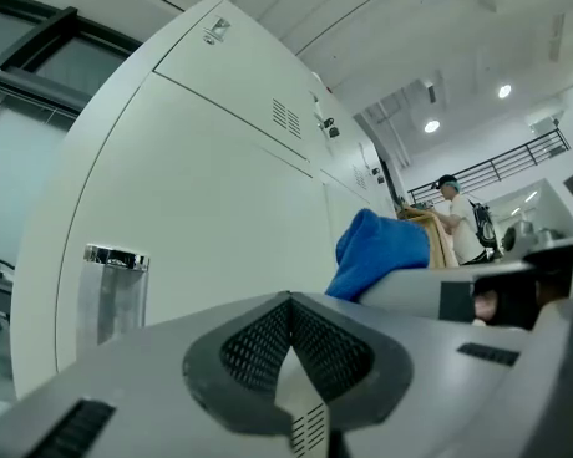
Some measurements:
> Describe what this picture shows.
A wide-angle view past a gripper shows tall pale lockers, a blue cloth and a tan cloth beside them, and a person in a cap wearing a backpack in the background.
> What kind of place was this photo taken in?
It is an indoor room with lockers, a high white ceiling and a railing up above.
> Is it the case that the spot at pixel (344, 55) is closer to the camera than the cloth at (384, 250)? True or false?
false
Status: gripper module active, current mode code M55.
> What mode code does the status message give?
M55
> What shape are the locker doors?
Rectangular
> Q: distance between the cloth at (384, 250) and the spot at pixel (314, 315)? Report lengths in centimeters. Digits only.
5.5
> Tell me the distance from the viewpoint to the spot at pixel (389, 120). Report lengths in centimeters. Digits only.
451.7
